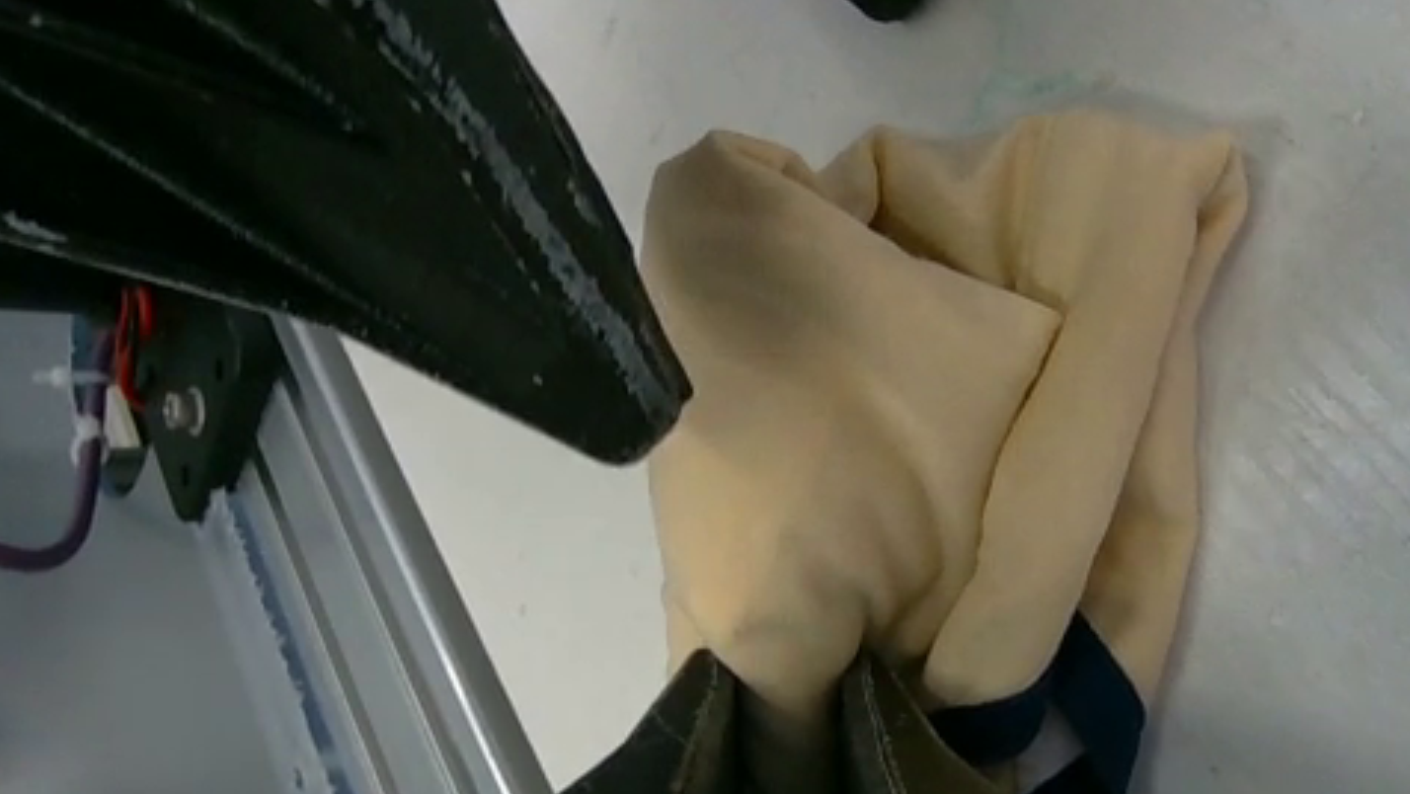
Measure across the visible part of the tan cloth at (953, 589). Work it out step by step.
Actual size ≈ 5.7 cm
Endpoints: (668, 598), (1183, 583)
Size in pixels = sqrt((1183 - 668)^2 + (598 - 583)^2) = 515 px
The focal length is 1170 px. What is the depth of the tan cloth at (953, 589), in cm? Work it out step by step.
Depth = focal length * actual size / size in pixels = 1170 * 5.7 / 515 = 12.9 cm
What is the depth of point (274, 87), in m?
0.08
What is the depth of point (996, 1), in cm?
14.3
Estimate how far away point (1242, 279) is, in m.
0.12
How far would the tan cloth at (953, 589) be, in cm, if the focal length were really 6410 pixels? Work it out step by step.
Depth = focal length * actual size / size in pixels = 6410 * 5.7 / 515 = 70.9 cm
